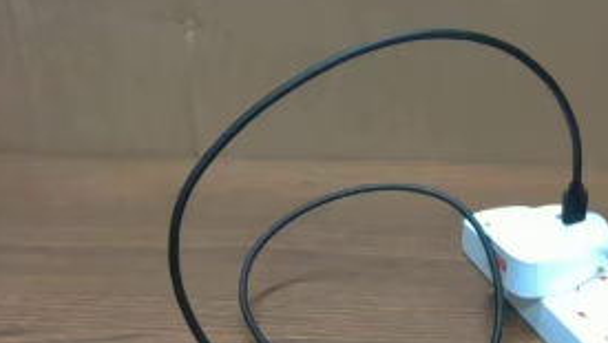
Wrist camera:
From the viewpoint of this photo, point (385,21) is 58.6cm away.
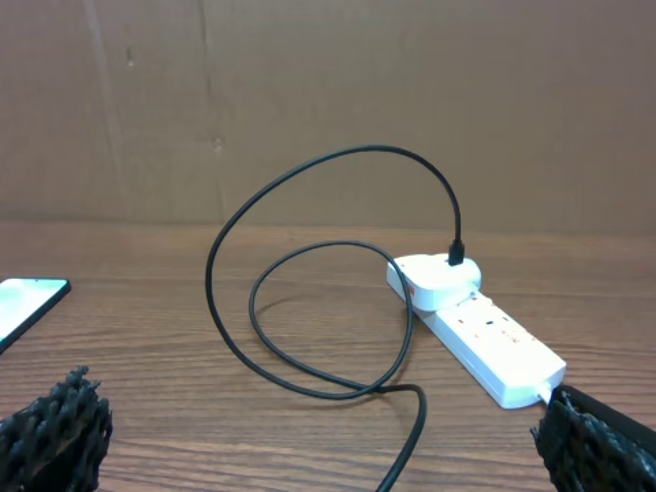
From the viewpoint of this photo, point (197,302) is 46.1cm away.
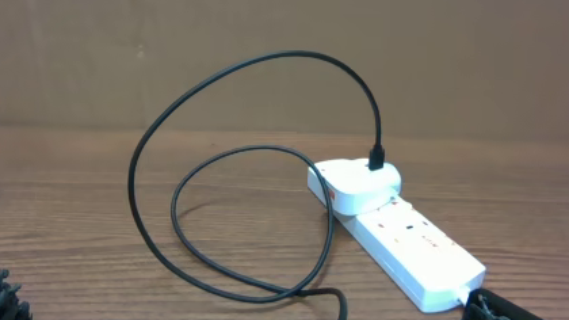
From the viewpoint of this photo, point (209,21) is 56.6cm away.
